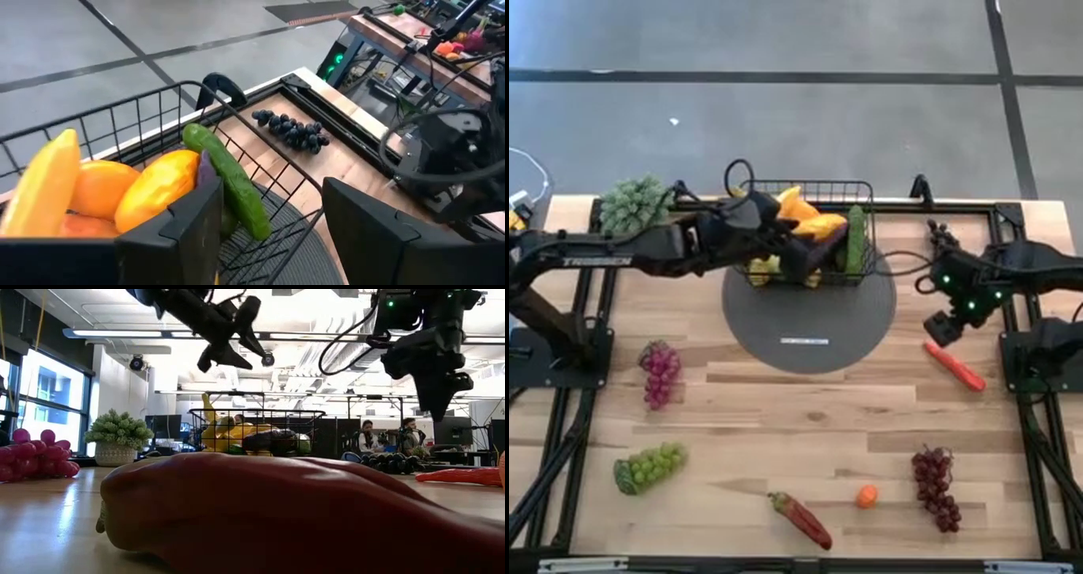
approach-axis distance from fingertips to the cucumber located at (229, 182) = 6.2 in
the banana located at (44, 186) left-right offset relative to the gripper = 6.8 in left
distance from camera to the banana located at (44, 186) = 7.7 in
the cucumber located at (229, 182) lateral offset from jaws = 1.5 in left
